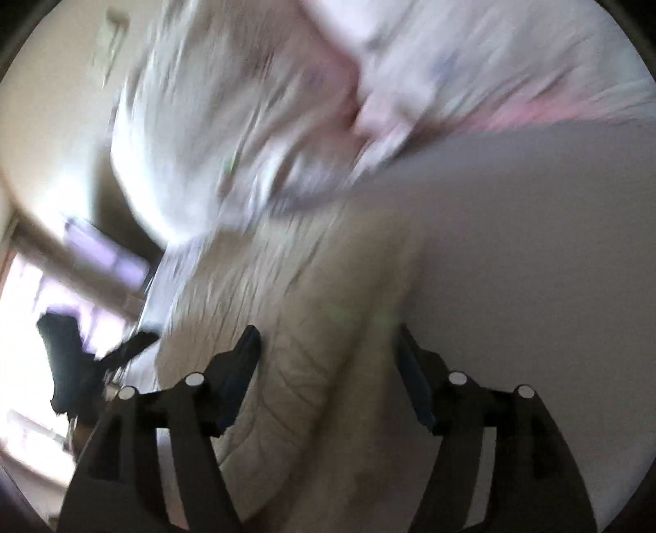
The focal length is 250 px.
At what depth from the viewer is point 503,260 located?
0.12m

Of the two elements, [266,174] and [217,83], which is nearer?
[217,83]

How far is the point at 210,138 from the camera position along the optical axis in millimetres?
234

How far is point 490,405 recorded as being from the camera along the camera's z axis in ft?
0.20

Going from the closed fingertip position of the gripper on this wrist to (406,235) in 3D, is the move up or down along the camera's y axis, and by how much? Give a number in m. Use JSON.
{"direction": "up", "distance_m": 0.059}

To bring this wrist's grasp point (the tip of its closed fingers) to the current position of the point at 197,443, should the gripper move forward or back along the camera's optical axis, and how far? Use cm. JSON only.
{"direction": "back", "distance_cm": 8.0}

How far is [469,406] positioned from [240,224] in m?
0.33

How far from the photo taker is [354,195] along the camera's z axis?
0.22m

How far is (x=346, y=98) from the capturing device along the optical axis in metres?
0.21

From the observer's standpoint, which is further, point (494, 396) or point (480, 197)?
point (480, 197)

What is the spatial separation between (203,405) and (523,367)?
145 mm

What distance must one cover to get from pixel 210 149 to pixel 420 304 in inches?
10.48

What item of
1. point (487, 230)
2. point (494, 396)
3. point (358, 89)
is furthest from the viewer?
point (358, 89)

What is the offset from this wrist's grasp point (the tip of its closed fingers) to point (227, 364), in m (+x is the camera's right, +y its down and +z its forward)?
(-0.041, 0.003, -0.038)

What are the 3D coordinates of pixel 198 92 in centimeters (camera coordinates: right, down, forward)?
(-13.4, -18.3, 19.0)

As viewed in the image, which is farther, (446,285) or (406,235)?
(406,235)

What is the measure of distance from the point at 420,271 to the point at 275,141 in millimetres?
189

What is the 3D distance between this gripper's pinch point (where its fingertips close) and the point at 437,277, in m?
0.08

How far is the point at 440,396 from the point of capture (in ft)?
0.23

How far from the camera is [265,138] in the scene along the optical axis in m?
0.23

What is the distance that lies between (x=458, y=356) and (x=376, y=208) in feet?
0.42

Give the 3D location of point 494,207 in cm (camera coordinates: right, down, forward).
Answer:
(11.4, -4.1, 14.1)

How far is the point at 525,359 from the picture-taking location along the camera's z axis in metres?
0.09

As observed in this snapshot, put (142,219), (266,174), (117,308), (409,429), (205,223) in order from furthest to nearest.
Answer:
1. (117,308)
2. (142,219)
3. (205,223)
4. (266,174)
5. (409,429)

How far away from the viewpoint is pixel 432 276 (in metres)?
0.15

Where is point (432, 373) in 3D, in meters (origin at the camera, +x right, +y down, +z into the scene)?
(0.038, 0.038, 0.079)

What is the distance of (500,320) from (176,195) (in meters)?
0.39
